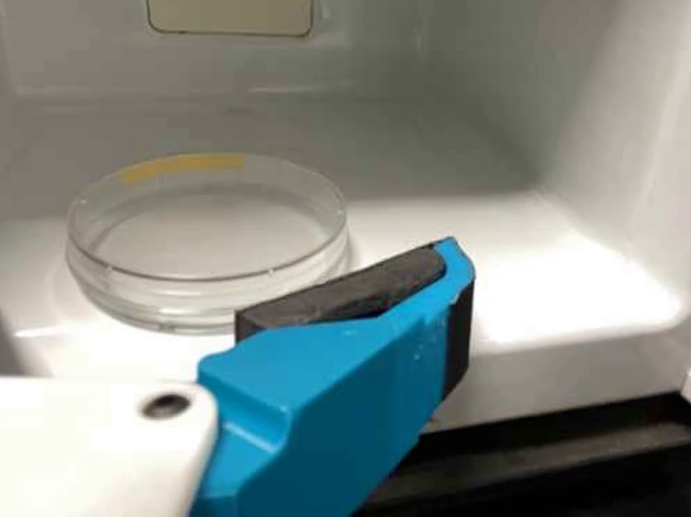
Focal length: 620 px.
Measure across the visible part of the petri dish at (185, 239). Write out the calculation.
Actual size ≈ 9.4 cm
Edges: (67, 242), (346, 242)
Apparent size = 346 − 67 = 279 px
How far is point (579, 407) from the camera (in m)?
0.239
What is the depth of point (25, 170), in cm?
30.4
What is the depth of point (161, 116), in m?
0.392
